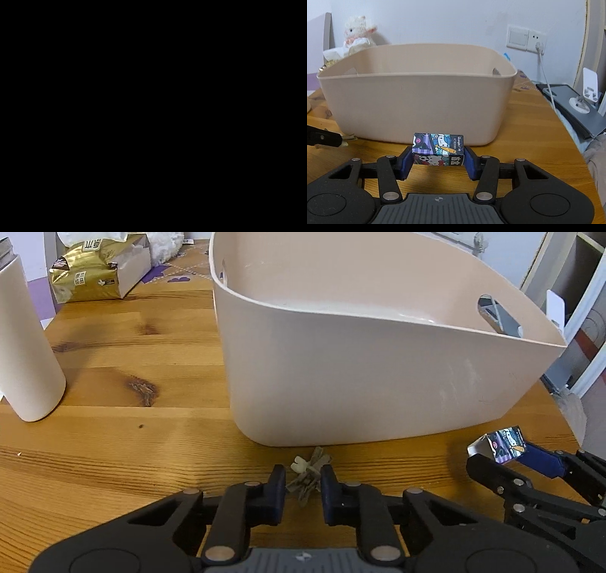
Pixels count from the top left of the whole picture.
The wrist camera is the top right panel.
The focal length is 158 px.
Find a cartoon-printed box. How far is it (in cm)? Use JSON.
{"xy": [439, 149], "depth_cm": 12.9}
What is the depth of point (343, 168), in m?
0.075
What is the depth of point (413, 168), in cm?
20.0
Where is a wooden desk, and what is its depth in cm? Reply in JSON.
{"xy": [535, 134], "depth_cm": 25.3}
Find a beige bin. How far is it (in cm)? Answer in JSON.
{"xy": [416, 100], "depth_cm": 17.4}
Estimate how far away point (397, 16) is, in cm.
52.1
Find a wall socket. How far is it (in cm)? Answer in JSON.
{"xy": [536, 41], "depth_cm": 49.2}
